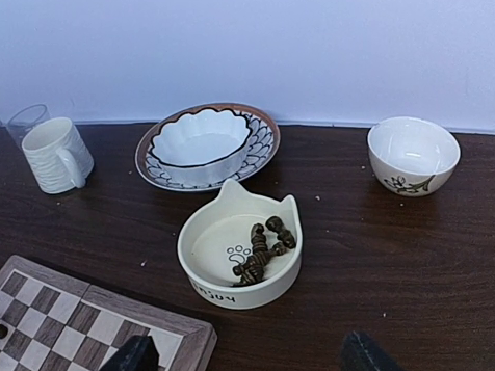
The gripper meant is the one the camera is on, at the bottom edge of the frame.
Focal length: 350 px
Prompt: From the wrist camera, does the board at x=68, y=324 show up left or right of the gripper?
Response: left

Prompt: If the hand keeps moving straight where it points, how far until the fingertips are level with the board at x=68, y=324? (Unit: meters) Roughly is fine.
Response: 0.15

